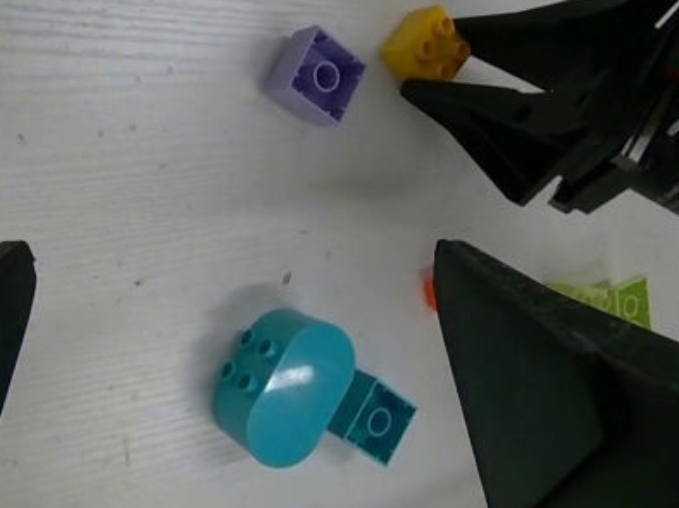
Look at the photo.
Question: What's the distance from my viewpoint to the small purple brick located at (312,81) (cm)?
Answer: 29.0 cm

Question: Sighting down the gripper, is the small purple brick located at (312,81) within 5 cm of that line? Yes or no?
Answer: no

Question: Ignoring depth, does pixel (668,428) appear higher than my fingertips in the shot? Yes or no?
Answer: no

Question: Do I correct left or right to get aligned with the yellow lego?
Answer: right

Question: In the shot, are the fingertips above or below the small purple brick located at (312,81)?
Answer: below

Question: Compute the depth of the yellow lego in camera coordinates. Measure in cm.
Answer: 32.4 cm

